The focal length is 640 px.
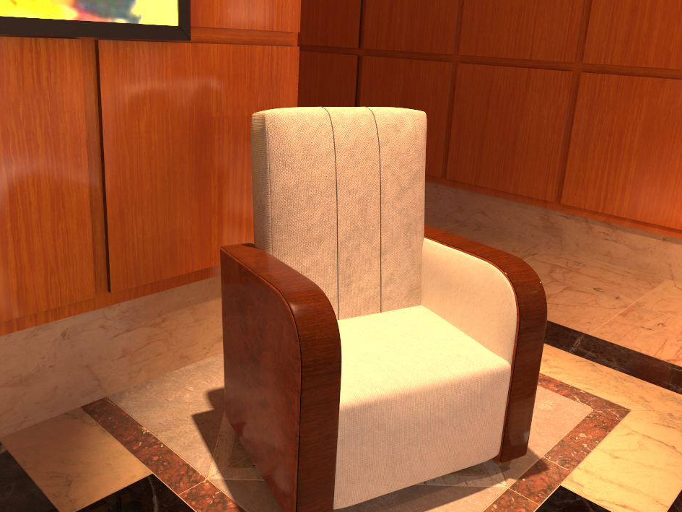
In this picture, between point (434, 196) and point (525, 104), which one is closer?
point (525, 104)

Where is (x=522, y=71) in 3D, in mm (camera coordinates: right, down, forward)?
(1072, -1089, 3739)

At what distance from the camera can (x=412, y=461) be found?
5.37 feet

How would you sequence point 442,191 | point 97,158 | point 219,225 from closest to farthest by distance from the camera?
point 97,158, point 219,225, point 442,191

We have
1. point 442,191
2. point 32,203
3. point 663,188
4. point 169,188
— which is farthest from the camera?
point 442,191

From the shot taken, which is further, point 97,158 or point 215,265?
point 215,265

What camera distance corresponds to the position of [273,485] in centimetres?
162

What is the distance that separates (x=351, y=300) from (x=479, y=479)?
2.00ft

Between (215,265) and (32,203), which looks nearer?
(32,203)

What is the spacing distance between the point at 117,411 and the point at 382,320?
0.89 metres

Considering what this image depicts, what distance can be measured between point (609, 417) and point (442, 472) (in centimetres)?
76

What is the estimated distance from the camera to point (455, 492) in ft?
5.80

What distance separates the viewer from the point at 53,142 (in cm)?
171

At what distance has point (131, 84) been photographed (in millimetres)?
1828

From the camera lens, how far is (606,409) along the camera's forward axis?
221cm

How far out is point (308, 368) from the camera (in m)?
1.41

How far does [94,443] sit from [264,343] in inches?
27.0

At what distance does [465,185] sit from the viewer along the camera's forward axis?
13.8 feet

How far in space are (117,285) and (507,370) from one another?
3.88ft

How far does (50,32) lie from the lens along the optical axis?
1.56 m

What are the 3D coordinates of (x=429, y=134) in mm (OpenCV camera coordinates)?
(597, -816, 4277)

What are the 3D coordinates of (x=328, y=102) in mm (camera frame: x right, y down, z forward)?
(-94, -1170, 4840)

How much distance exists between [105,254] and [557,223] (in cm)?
279
